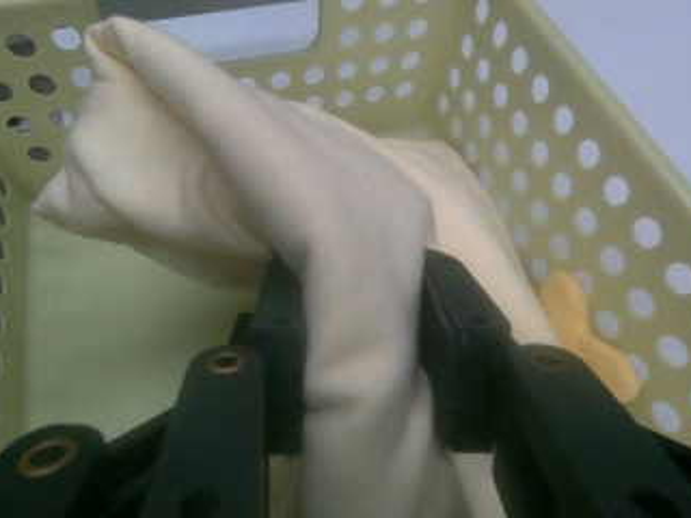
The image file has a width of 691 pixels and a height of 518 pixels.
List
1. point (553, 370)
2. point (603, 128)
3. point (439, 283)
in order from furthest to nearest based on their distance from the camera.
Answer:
point (603, 128) > point (439, 283) > point (553, 370)

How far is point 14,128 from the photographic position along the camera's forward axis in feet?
0.56

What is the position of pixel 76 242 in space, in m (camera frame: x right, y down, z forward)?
(-0.115, -0.007, 0.192)

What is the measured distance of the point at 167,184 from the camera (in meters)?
0.09

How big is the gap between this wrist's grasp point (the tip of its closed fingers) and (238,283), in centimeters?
3.0

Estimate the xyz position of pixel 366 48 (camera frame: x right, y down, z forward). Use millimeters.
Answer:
(8, -89, 199)

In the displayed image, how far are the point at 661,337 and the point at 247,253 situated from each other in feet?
0.39

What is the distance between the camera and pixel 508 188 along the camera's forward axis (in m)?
0.19

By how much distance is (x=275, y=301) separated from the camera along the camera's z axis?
84 millimetres

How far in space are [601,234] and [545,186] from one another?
0.03 m

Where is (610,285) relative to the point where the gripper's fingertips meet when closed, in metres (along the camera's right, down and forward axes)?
(0.080, 0.001, 0.037)

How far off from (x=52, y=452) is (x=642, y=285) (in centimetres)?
15.0

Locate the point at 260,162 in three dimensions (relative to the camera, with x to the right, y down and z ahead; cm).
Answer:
(-1.6, -1.7, 8.4)

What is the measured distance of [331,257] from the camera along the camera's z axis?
82 mm

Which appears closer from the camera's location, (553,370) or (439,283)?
(553,370)

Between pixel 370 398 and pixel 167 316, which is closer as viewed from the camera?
pixel 370 398

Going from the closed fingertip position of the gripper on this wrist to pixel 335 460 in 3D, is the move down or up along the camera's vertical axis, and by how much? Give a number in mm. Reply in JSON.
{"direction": "down", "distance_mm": 28}

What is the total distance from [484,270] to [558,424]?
0.11 m

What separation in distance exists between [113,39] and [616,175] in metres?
0.14

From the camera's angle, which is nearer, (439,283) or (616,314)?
(439,283)

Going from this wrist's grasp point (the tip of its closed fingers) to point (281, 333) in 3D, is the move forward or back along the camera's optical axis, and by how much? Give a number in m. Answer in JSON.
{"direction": "back", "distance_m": 0.037}

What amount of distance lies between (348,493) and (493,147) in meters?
0.15

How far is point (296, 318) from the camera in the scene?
8.0 centimetres

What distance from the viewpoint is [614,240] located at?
5.79 inches

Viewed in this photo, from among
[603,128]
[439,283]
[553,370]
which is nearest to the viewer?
[553,370]

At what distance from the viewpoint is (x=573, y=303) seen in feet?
0.53

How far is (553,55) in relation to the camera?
156 millimetres
